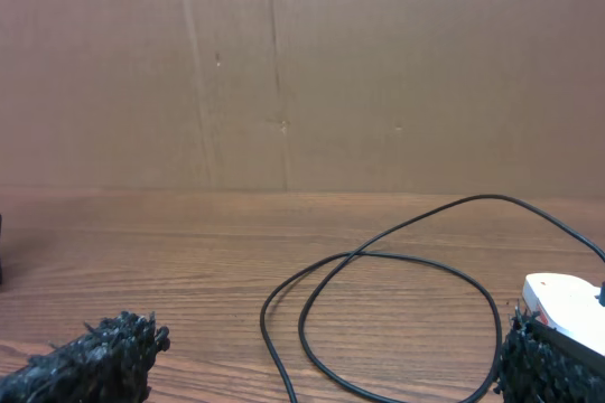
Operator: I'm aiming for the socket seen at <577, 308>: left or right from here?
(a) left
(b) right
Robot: b
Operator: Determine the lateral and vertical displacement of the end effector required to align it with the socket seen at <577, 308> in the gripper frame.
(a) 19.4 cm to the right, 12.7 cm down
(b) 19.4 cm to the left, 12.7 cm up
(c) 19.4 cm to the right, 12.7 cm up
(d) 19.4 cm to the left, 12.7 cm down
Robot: a
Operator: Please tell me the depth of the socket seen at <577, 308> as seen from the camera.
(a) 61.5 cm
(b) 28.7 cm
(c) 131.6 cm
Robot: b
